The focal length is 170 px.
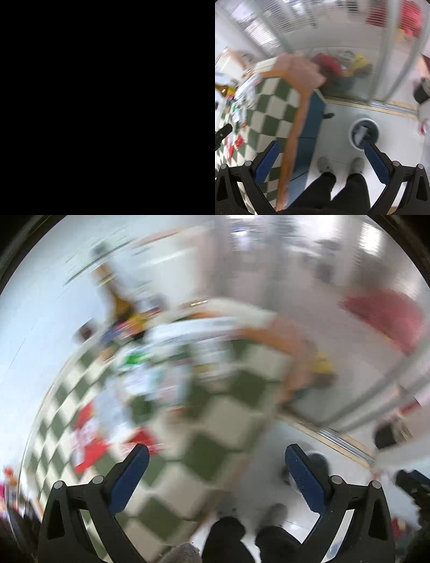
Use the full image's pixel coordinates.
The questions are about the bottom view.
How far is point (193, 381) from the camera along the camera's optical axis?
329 millimetres

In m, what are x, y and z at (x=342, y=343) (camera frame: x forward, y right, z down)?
(0.408, 0.422, -0.177)

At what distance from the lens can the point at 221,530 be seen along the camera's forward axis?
0.58 m

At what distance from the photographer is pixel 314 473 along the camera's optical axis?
0.07m

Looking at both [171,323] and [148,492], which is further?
[171,323]

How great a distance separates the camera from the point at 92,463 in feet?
0.89

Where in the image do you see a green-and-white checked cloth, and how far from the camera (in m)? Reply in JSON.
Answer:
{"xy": [223, 418], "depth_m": 0.289}

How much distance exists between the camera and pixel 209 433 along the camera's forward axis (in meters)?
0.28

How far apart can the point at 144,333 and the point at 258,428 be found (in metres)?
0.37

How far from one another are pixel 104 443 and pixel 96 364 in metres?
0.25

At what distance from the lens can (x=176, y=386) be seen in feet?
1.07

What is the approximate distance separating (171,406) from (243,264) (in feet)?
1.55

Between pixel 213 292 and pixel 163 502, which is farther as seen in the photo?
pixel 213 292

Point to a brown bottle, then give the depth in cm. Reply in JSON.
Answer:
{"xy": [118, 300], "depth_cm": 29.0}

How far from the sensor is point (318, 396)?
705mm

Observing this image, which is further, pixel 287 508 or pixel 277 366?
pixel 287 508

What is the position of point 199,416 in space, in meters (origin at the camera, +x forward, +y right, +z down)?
(0.296, -0.029, 0.036)

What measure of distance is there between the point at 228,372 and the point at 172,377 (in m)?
0.12

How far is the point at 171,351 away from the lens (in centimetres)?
37.4
